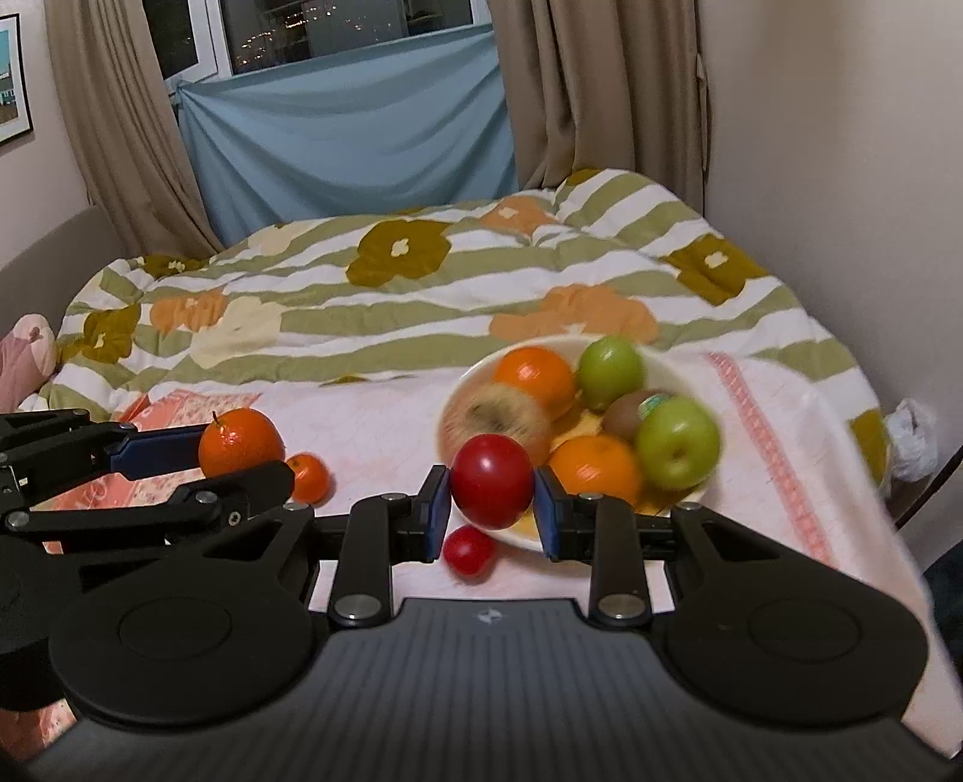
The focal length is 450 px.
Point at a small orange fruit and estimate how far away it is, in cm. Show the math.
Pixel: (536, 370)
Endpoints: (506, 354), (574, 399)
Apparent size = sqrt((574 - 506)^2 + (399 - 354)^2) = 82 px
Actual size ≈ 6.0 cm
Distance = focal length * actual size / apparent size = 450 * 6.0 / 82 = 32.9 cm
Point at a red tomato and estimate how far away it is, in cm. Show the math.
Pixel: (493, 479)
Endpoints: (492, 434), (492, 529)
Apparent size = 529 - 434 = 95 px
Actual size ≈ 3.0 cm
Distance = focal length * actual size / apparent size = 450 * 3.0 / 95 = 14.2 cm
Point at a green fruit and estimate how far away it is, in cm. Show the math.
Pixel: (610, 365)
Endpoints: (580, 387), (637, 352)
Apparent size = sqrt((637 - 580)^2 + (387 - 352)^2) = 67 px
Actual size ≈ 5.0 cm
Distance = focal length * actual size / apparent size = 450 * 5.0 / 67 = 33.6 cm
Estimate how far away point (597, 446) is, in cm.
26.1
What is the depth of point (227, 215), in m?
1.413
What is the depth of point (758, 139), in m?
0.925
